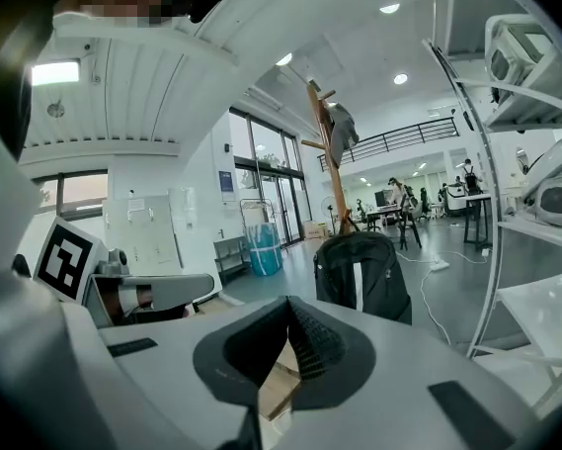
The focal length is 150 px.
nearer the camera? the spot at pixel (193, 150) or the spot at pixel (364, 233)
Answer: The spot at pixel (364, 233)
What's the depth to the backpack at pixel (361, 274)?
Answer: 42.9 cm
depth of the spot at pixel (378, 299)
Answer: 32.5 cm
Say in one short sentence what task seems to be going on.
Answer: A gripper seems to be being moved around near a backpack and a coat stand in a large indoor workspace, though the exact task isn't clear.
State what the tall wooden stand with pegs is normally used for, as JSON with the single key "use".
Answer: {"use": "hanging coats, hats and bags"}
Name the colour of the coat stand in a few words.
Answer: Brown
